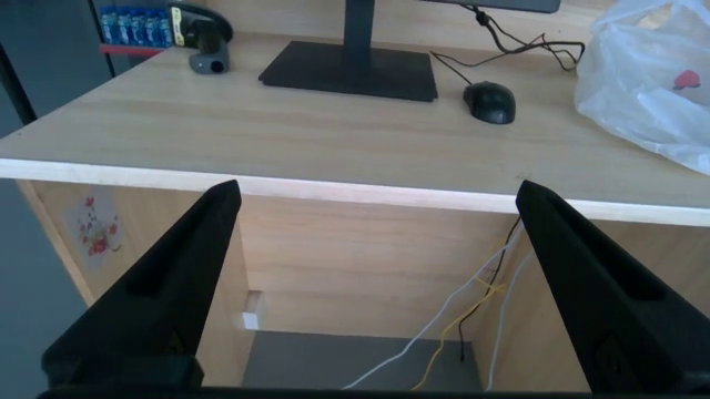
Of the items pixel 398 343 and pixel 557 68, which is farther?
pixel 398 343

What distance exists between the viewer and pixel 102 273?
475 millimetres

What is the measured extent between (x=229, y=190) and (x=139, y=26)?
176.2 centimetres

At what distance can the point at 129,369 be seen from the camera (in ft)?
0.21

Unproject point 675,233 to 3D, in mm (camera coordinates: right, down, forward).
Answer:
(474, 34, 527)

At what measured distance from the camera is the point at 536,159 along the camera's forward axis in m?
0.36

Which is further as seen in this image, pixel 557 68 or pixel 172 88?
pixel 557 68

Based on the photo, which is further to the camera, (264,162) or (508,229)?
(508,229)

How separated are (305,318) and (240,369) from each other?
23.7 cm

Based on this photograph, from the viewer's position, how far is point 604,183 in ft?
1.07

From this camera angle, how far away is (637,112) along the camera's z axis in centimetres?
37.6

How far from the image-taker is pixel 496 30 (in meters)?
0.69

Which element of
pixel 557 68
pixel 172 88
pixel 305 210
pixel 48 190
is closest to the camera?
pixel 48 190

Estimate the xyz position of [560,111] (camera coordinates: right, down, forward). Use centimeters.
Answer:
(27.2, -12.8, 46.7)

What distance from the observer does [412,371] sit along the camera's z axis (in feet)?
3.67

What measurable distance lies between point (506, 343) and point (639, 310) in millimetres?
1037

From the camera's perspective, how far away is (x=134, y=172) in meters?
0.29

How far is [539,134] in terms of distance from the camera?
40.4 cm

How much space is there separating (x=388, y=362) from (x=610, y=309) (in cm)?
114.9

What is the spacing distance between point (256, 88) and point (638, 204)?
416 millimetres

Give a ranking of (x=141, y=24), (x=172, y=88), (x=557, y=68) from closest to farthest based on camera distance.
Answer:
(x=172, y=88), (x=557, y=68), (x=141, y=24)

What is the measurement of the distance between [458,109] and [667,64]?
34.5 cm

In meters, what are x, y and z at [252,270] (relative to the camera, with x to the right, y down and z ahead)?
(-0.283, 0.176, 1.040)
